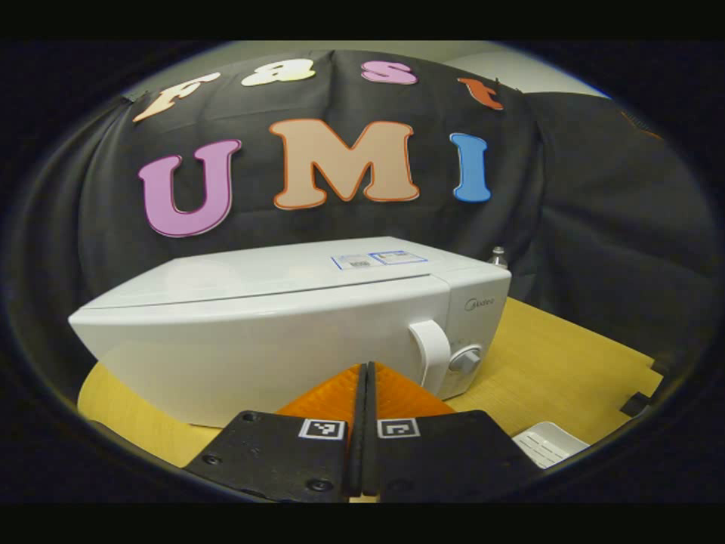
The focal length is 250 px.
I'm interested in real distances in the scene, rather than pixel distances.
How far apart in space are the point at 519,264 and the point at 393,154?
63.2 centimetres

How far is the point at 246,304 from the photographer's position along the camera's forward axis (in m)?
0.14

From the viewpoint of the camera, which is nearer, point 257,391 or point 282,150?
point 257,391

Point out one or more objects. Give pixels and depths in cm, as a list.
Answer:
- microwave oven (271, 332): 13.9 cm

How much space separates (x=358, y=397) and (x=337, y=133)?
0.61 metres

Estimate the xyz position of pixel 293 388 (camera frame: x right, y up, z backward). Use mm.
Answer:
(-53, -102, -160)

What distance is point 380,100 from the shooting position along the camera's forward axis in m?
0.50

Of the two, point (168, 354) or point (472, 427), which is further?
point (168, 354)

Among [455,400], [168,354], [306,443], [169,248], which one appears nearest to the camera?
[306,443]

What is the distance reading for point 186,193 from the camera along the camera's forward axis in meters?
0.44

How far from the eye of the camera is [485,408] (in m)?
0.26

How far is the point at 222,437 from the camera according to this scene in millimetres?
51

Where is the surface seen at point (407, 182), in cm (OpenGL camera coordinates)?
(12.0, 27.1, -59.6)

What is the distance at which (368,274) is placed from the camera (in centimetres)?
19.9

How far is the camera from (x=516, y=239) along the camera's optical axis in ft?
2.35

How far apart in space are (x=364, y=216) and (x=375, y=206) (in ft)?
0.14

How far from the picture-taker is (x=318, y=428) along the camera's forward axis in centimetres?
6.5

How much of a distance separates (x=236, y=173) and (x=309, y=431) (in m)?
0.58
